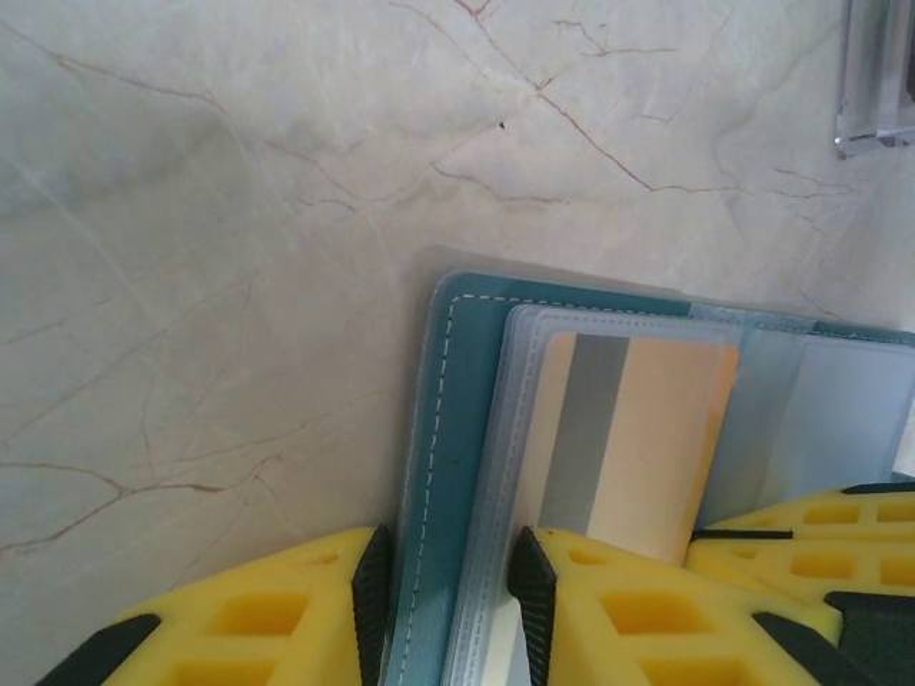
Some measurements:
| the metal rail @ [875, 72] forward separation from fingertips along the approach axis | 70 millimeters |
| the metal rail @ [875, 72] sideways correction | right 94 millimeters |
| fingertip plane to the teal cover @ [465, 372] | 7 millimeters |
